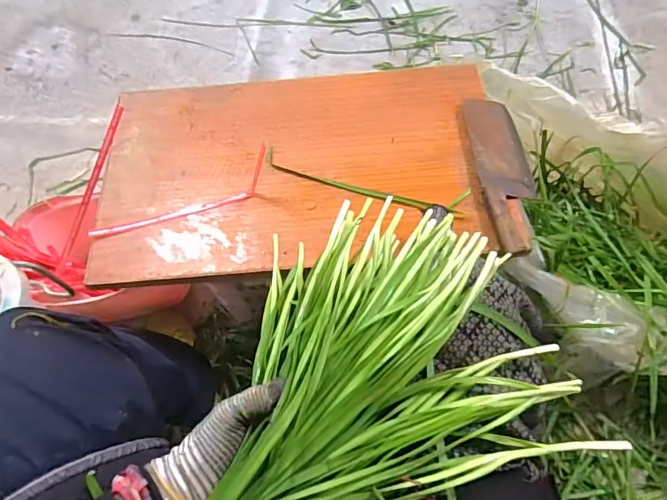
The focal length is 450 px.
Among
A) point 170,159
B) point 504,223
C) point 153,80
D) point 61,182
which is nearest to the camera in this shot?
point 504,223

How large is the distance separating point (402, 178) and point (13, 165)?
3.207ft

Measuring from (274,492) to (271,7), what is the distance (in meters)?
1.397

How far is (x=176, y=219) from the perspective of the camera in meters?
0.657

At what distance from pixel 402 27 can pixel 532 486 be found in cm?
125.9

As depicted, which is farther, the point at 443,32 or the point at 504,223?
the point at 443,32

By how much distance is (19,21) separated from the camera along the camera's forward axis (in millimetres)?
1373

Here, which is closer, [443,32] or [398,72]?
[398,72]

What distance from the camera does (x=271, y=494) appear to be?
326 millimetres

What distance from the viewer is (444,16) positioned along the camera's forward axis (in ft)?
4.372

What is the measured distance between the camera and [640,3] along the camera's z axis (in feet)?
4.621

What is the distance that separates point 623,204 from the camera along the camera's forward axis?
93.2 cm

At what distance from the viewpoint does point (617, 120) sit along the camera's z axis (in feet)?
2.662

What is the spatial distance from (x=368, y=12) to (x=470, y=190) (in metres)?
0.933

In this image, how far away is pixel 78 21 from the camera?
4.525 ft

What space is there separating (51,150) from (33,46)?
0.414 metres

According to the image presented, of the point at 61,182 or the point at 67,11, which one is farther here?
the point at 67,11

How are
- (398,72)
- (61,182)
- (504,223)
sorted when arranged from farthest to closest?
1. (61,182)
2. (398,72)
3. (504,223)

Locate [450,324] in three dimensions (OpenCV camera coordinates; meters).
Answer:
(0.093, 0.060, 0.362)

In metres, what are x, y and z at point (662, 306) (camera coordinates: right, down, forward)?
(0.516, 0.088, 0.713)

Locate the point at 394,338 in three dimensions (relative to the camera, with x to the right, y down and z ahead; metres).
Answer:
(0.048, 0.070, 0.358)

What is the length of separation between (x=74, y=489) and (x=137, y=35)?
1.290 m

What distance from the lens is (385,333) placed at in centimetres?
36.1
